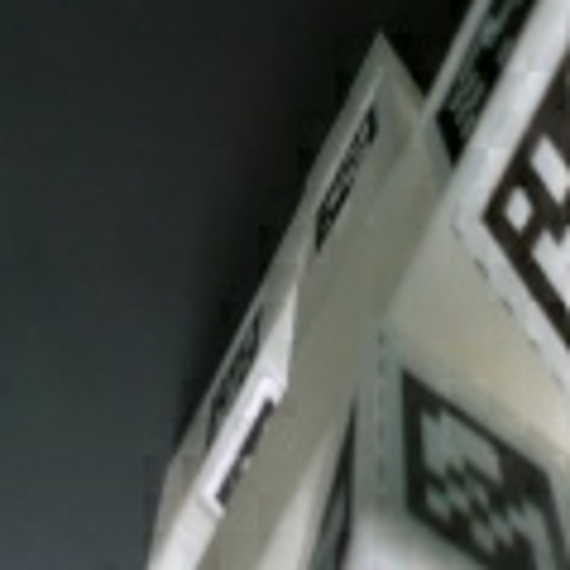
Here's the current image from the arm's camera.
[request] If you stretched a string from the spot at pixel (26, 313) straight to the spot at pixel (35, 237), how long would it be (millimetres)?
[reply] 13 mm
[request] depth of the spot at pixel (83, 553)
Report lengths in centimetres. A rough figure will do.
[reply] 23 cm
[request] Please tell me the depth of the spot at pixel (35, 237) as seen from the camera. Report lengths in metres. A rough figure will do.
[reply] 0.22 m
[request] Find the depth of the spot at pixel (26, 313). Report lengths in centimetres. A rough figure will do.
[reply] 22 cm
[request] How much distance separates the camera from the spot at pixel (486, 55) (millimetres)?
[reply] 109 mm
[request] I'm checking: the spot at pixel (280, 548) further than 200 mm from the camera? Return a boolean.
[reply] False
